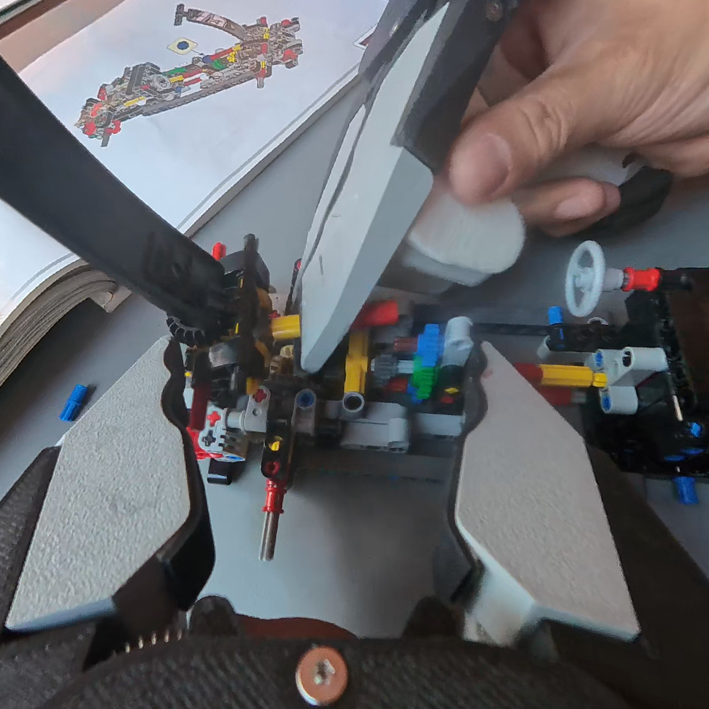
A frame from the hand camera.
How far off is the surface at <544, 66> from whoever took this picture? Roughly 15.6 centimetres
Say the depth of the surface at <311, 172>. Roughly 23.3 centimetres
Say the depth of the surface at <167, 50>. Roughly 28.4 centimetres
